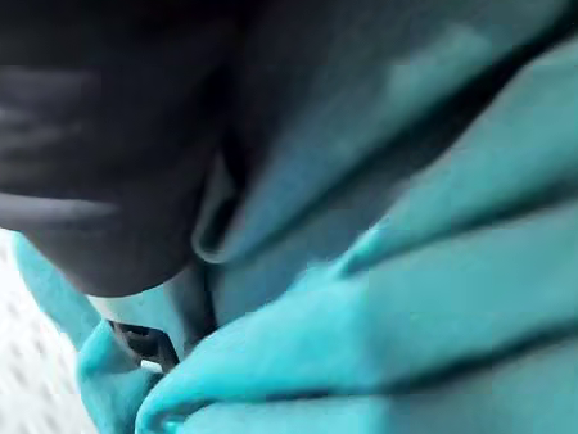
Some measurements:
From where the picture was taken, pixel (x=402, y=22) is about 5.9cm away.
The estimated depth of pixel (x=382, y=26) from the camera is 6.1cm.
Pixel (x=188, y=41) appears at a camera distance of 6.3cm.
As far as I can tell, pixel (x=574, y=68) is 5.8cm from the camera.
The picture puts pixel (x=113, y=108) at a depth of 5.9cm.
